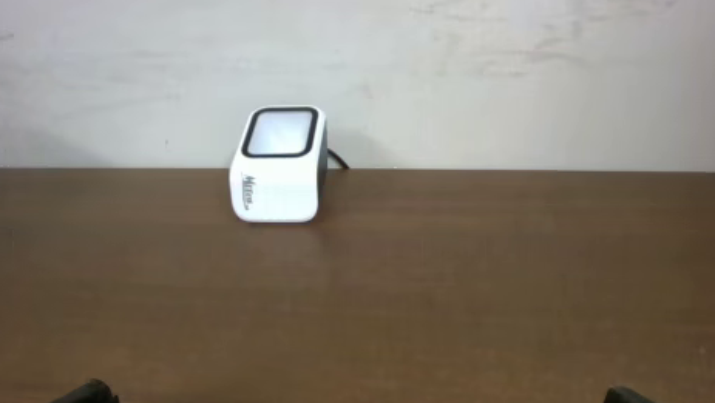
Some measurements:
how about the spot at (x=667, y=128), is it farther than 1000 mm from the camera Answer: no
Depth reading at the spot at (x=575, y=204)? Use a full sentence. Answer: The distance between the lens and the spot at (x=575, y=204) is 532 mm.
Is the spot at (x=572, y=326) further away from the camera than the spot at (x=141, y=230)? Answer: no
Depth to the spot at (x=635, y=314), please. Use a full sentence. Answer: Looking through the camera, the spot at (x=635, y=314) is about 368 mm away.
